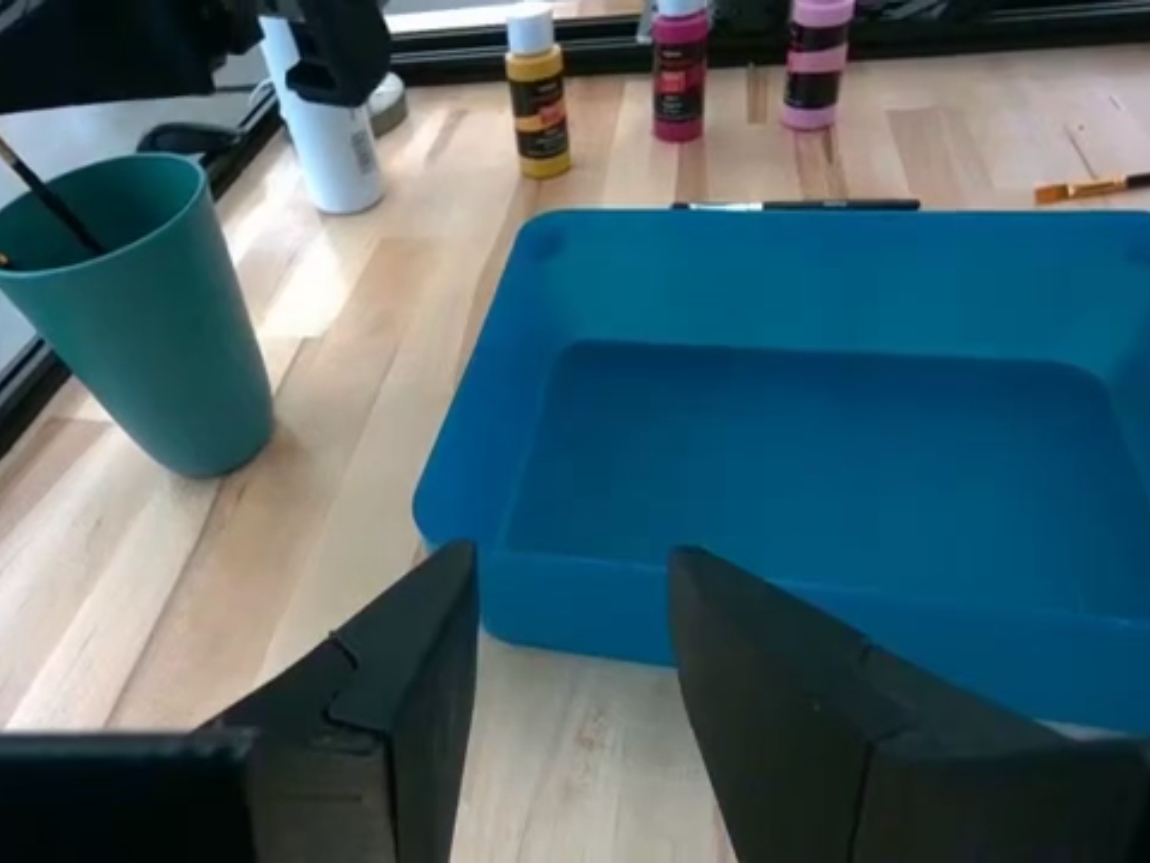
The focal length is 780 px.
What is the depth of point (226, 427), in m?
0.343
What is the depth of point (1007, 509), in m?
0.286
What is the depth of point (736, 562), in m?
0.286
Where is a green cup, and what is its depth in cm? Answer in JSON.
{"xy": [137, 310], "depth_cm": 28.5}
